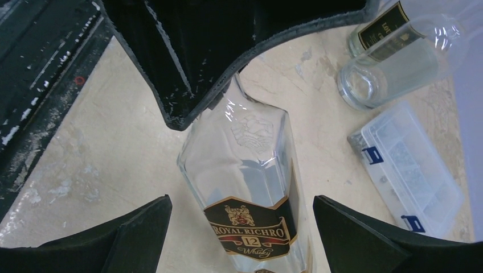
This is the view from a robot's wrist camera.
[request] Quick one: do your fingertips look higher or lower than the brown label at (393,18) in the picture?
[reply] The fingertips are lower in the picture.
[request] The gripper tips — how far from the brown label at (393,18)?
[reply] The brown label at (393,18) is 16.2 in away.
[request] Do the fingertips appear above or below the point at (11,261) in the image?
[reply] In the image, the fingertips are above the point at (11,261).
